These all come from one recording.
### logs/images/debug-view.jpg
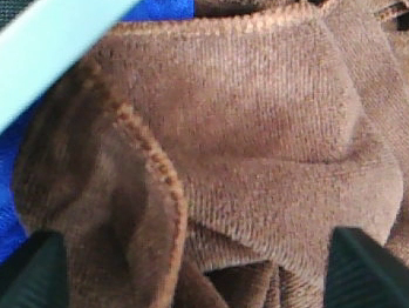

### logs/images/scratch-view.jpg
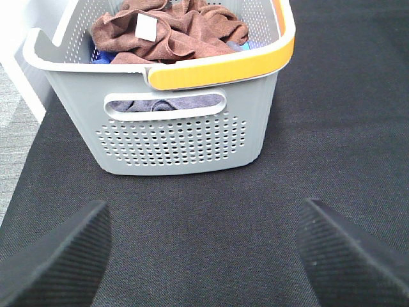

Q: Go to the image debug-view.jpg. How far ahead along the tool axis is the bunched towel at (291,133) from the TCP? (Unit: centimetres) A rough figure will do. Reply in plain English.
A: Measured along the approach axis, the fingertips are short of the bunched towel at (291,133) by 6 centimetres.
